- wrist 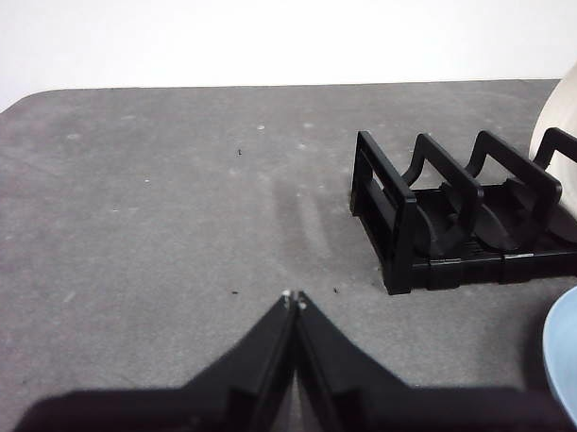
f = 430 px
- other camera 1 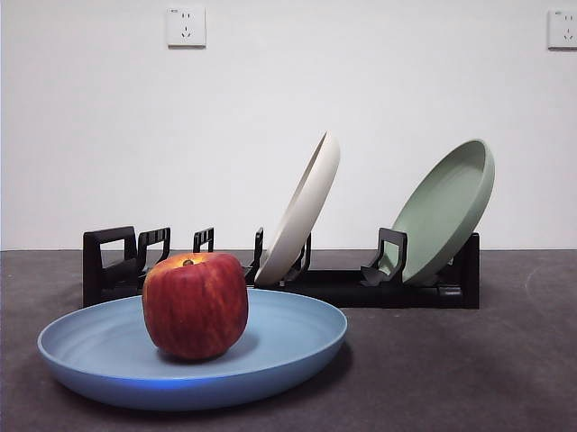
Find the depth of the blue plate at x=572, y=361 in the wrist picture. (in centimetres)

24.9 centimetres

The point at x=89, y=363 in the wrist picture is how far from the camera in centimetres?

25.7 centimetres

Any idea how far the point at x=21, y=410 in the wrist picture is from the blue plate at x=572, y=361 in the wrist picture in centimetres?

31.0 centimetres

